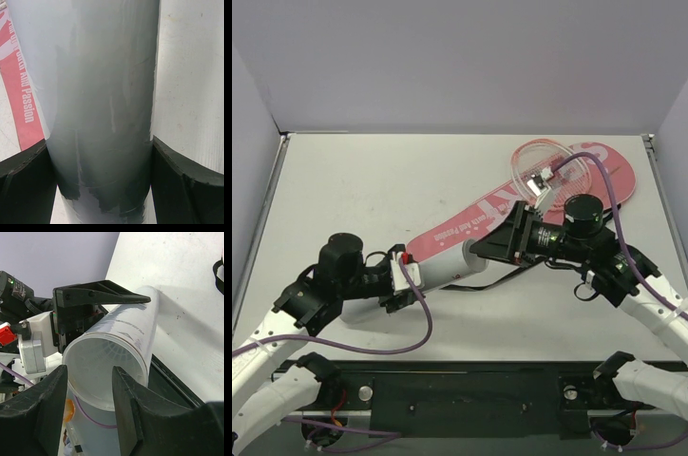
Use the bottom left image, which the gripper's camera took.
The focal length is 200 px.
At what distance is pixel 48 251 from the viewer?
0.635 metres

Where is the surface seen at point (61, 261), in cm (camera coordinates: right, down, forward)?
(-17.1, -27.9, 66.7)

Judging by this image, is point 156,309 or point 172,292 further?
point 172,292

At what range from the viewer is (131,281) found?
60.2cm

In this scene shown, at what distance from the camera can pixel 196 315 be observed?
1.368 ft

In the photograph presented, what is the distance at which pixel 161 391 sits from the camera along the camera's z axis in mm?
482

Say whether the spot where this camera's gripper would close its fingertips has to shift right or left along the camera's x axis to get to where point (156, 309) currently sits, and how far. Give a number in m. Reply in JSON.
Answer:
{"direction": "right", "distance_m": 0.083}

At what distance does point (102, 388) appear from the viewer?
18.0cm

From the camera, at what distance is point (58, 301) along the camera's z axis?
0.812 ft

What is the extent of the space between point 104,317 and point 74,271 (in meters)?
0.559

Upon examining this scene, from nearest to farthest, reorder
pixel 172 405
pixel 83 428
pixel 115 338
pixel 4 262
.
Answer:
pixel 172 405, pixel 115 338, pixel 4 262, pixel 83 428

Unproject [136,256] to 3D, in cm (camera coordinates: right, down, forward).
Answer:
(6.9, -25.0, 58.6)

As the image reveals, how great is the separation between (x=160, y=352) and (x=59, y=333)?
293 millimetres

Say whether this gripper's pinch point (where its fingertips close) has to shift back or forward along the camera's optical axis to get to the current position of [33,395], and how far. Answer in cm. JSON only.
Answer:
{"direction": "back", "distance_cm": 6.4}

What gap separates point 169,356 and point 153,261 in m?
0.245

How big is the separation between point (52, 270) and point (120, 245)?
0.241 metres

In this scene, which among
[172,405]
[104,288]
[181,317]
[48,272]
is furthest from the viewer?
[48,272]

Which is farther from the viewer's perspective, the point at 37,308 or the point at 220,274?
the point at 220,274

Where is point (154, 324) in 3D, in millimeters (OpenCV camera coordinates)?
(51, -23, 251)

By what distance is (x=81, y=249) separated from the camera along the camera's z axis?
0.676m

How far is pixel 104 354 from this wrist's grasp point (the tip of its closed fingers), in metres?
0.054

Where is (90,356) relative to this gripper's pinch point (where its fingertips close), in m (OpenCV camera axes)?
(-0.003, -0.007, 0.038)

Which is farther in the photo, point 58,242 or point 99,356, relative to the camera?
point 58,242

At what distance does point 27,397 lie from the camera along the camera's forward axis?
0.082 metres

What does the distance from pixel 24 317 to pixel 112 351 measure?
0.176 m

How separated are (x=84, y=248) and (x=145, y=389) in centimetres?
68.4

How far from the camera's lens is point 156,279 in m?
0.517
